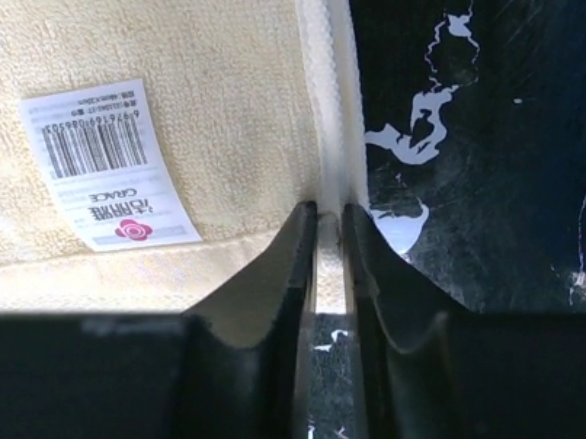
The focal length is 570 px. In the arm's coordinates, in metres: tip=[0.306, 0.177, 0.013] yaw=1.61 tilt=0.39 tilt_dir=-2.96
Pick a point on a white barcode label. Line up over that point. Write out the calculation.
White barcode label: at (92, 137)
Going straight down, the gripper lands at: (329, 215)
Offset right in the image ≈ -0.056 m
Offset up in the image ≈ 0.025 m
Image right, in the arm's axes = (cos(yaw), sin(yaw)) = (cos(1.61), sin(1.61)) = (-0.039, 0.999)
Image up, in the arm's axes = (-sin(yaw), cos(yaw)) = (-0.999, -0.039)
Move = offset right × image right + offset up × image up = -0.056 × (-0.039, 0.999) + 0.025 × (-0.999, -0.039) = (-0.023, -0.057) m
Goal = tip + move = (0.306, 0.177) + (-0.023, -0.057) = (0.283, 0.120) m
Distance to move = √((-0.023)² + (-0.057)²) = 0.061 m
Lined up to begin with (within 0.02 m)? 0.061 ≥ 0.02, so no
